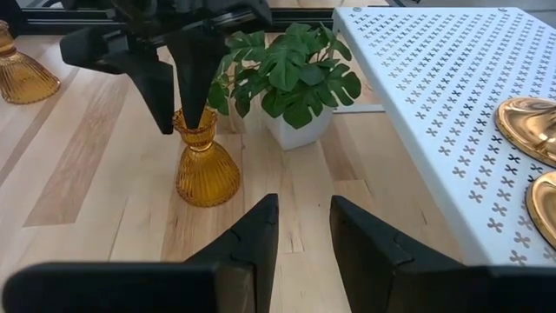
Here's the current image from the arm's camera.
**Question:** Which way is the ribbed amber holder at (207, 179), left or right of the gripper jaws?
**Answer:** left

**Question:** i need the depth for the ribbed amber holder at (207, 179)
**Answer:** 283 millimeters

**Question:** Measured only along the gripper's pointing direction, how far away from the fingertips is the white perforated platform?
**Answer:** 156 millimeters

